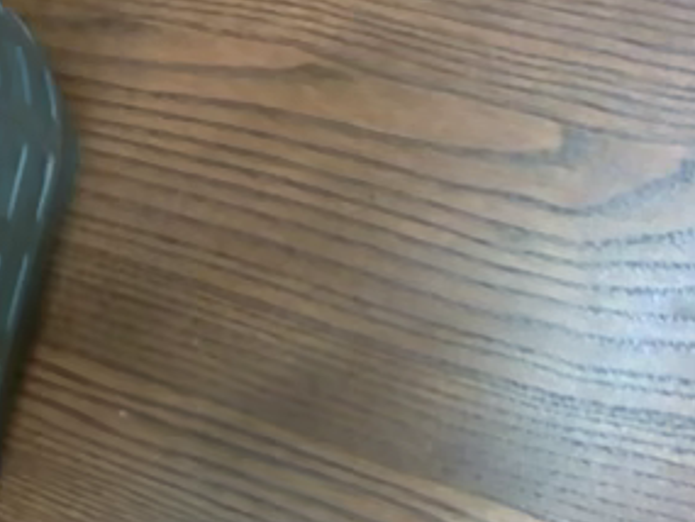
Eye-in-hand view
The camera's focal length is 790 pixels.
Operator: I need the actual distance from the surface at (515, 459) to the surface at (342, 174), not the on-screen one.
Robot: roughly 11.0 centimeters
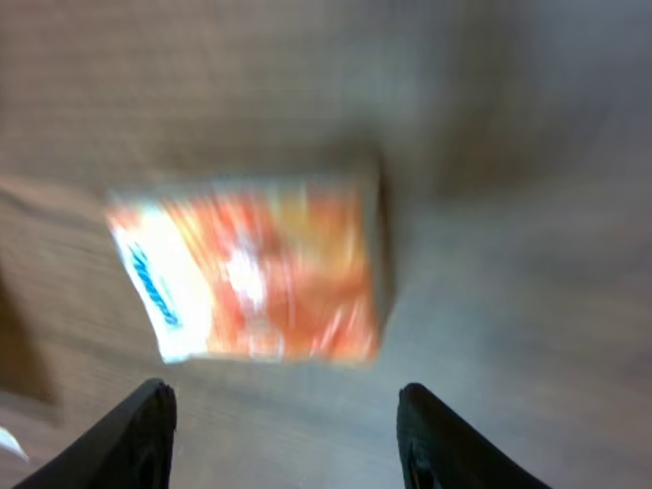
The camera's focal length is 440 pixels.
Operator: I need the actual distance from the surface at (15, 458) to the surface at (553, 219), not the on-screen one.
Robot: roughly 31.1 centimeters
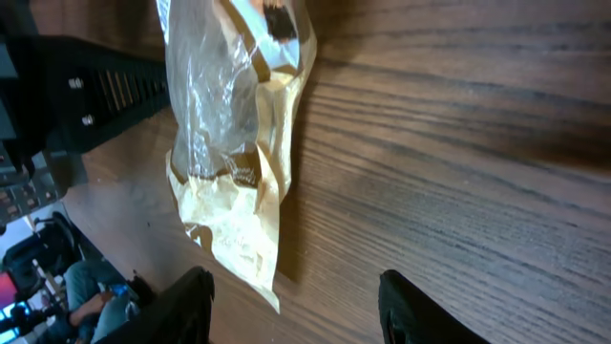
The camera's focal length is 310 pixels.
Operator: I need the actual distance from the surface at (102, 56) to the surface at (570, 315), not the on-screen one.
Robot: roughly 25.3 centimeters
